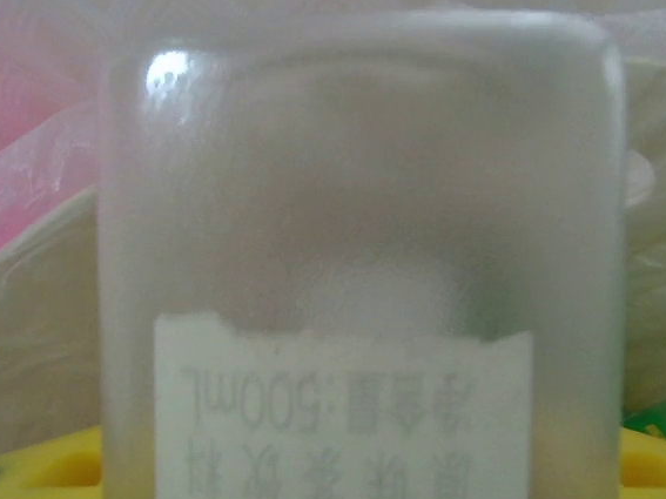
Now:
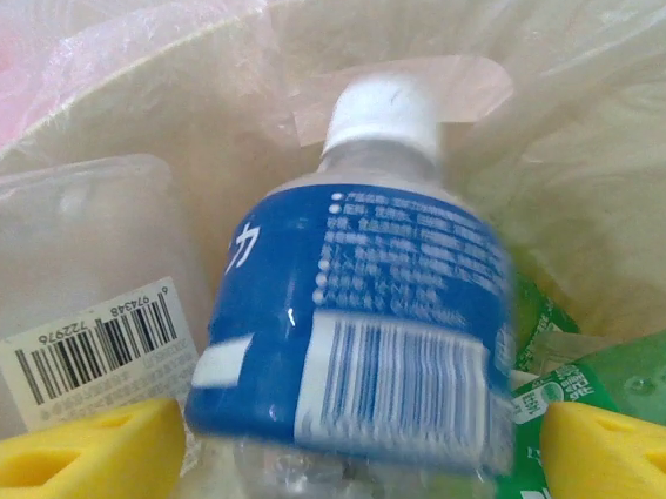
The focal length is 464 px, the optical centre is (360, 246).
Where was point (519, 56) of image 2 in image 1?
out of view
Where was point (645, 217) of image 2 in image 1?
out of view
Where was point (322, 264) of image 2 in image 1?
moved
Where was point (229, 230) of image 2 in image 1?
hidden
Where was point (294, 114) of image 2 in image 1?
hidden
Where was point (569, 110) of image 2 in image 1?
out of view
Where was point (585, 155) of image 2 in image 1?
out of view
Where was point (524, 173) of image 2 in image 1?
[637, 273]
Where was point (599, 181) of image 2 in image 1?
out of view
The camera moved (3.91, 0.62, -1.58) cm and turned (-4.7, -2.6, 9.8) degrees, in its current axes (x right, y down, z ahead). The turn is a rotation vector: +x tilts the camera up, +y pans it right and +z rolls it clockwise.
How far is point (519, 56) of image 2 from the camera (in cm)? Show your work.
In image 1: out of view, so can't triangulate
Depth ≈ 13.2 cm
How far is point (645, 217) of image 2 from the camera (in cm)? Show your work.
In image 1: out of view, so can't triangulate
Depth ≈ 14.9 cm
